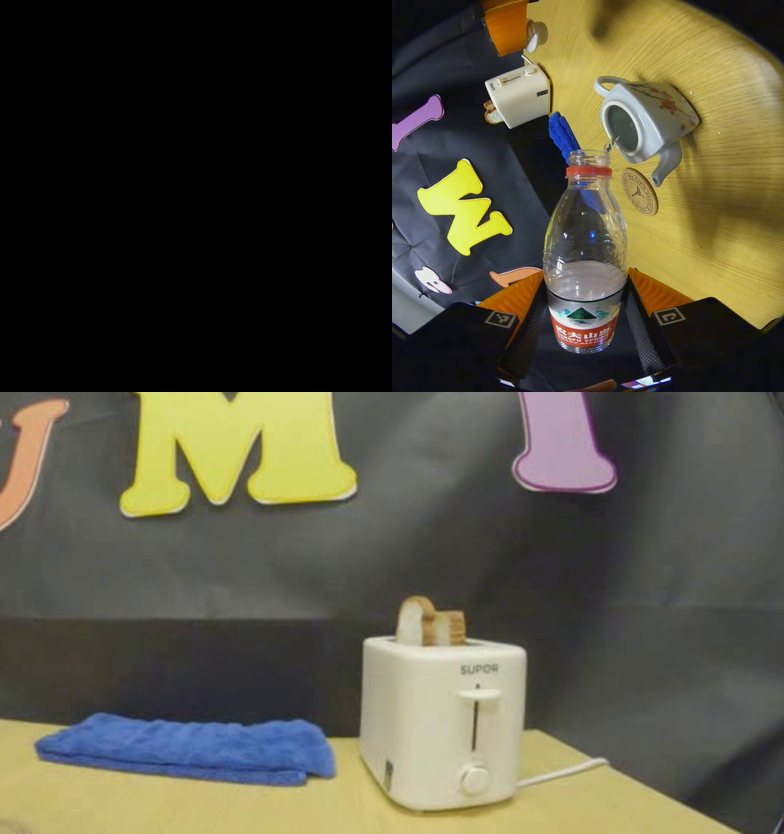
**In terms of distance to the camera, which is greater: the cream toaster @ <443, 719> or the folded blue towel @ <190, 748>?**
The folded blue towel.

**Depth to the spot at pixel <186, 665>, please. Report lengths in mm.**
680 millimetres.

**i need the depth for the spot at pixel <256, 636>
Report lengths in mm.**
679 millimetres.

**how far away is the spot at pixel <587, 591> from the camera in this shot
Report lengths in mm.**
689 millimetres.

